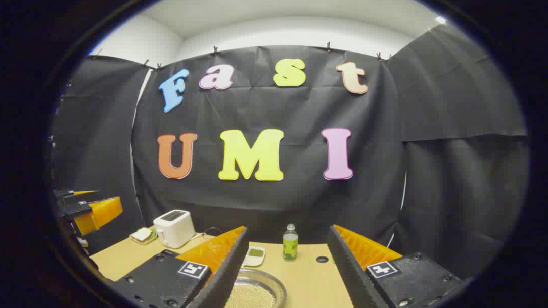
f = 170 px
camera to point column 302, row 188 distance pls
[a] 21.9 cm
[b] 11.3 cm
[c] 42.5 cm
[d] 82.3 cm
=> d
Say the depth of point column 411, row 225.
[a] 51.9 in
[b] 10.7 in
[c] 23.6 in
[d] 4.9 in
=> c
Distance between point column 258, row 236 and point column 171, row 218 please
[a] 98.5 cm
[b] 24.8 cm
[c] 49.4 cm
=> c
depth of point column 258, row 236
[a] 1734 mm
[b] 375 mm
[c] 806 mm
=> c
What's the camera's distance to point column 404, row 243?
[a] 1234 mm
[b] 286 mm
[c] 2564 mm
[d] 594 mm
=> d
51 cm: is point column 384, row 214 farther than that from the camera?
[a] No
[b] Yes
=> b
